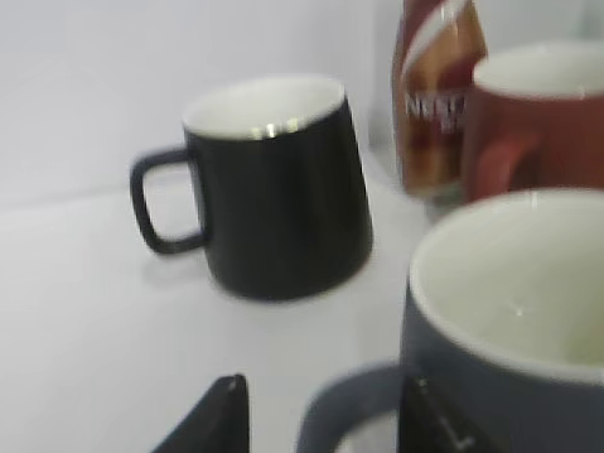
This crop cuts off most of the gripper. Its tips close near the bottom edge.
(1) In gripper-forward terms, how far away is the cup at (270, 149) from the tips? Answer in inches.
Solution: 7 inches
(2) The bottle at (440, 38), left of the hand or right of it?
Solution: Right
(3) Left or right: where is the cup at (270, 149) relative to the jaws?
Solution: Left
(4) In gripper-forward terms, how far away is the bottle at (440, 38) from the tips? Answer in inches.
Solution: 10 inches
